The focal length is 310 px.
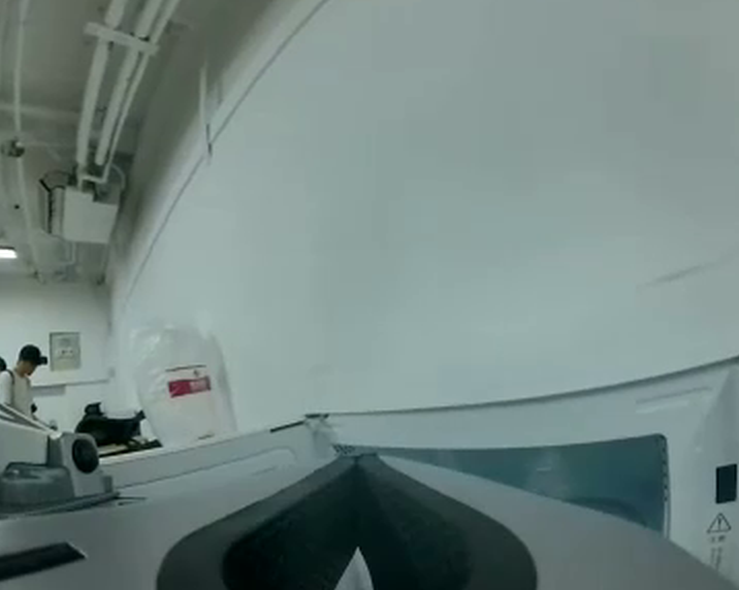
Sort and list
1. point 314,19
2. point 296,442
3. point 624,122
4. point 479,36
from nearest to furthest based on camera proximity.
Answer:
point 296,442, point 624,122, point 479,36, point 314,19

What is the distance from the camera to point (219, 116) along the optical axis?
123.1 centimetres

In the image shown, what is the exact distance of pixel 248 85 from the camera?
1.07 metres

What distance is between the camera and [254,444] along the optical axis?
0.25 metres

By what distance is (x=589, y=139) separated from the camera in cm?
37.1

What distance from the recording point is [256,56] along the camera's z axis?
1.04 meters

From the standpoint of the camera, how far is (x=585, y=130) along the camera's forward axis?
37.4 cm

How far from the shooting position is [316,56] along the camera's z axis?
0.79 m

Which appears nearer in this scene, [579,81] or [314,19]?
[579,81]

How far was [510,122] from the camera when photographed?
0.45 metres

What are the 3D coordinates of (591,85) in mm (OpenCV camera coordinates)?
(333, -317, 359)

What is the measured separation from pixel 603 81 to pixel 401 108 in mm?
381

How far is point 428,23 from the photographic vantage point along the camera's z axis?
54.3cm

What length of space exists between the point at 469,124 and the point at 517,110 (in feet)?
0.28

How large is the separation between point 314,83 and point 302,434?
0.91 meters

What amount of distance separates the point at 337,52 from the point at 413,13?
0.25 meters

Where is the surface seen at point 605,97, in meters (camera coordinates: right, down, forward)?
(0.346, -0.290, 0.347)

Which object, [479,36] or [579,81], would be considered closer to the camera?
[579,81]

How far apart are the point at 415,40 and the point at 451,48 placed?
0.10 m

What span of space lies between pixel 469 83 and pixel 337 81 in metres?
0.40

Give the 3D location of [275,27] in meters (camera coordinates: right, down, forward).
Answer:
(-0.366, -1.049, 0.975)

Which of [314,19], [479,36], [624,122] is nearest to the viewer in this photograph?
[624,122]
